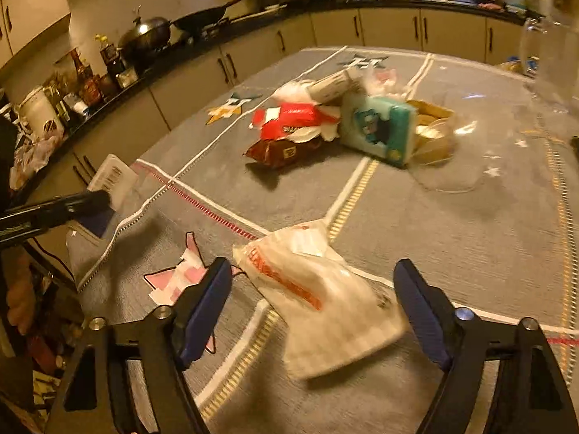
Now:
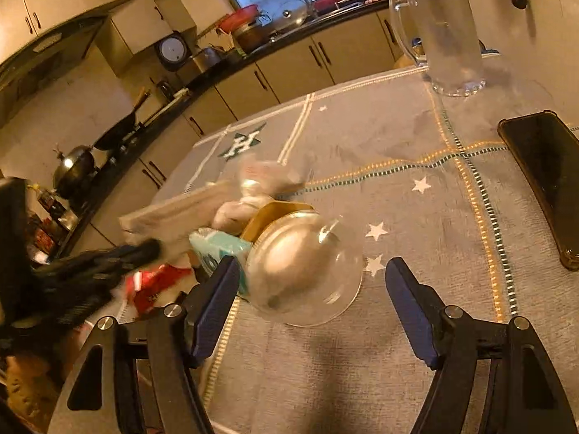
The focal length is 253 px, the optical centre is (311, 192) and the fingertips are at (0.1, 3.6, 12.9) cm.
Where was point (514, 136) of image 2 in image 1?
out of view
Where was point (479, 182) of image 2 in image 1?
[558, 158]
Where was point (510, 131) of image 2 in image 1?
[578, 145]
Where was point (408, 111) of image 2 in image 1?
[513, 99]
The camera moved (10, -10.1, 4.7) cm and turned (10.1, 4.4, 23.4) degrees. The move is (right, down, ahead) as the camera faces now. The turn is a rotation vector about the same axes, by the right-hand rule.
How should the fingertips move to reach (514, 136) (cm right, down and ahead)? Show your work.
In image 1: out of view, so can't triangulate
Depth by eye ≈ 17.3 cm
Right of the camera ≈ 18.7 cm
Down from the camera ≈ -5.2 cm
From the fingertips = (right, down, depth) - fingertips = (18.7, -5.2, 17.3) - (0.1, 3.6, 12.9) = (18.6, -8.8, 4.4) cm
Between the fingers? no
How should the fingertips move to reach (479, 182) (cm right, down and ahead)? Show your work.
In image 1: (558, 158)
Lens distortion: too large to triangulate
Depth by eye ≈ 17.2 cm
Right of the camera ≈ 13.6 cm
Down from the camera ≈ -0.8 cm
From the fingertips = (right, down, depth) - fingertips = (13.6, -0.8, 17.2) - (0.1, 3.6, 12.9) = (13.5, -4.4, 4.3) cm
Between the fingers? no
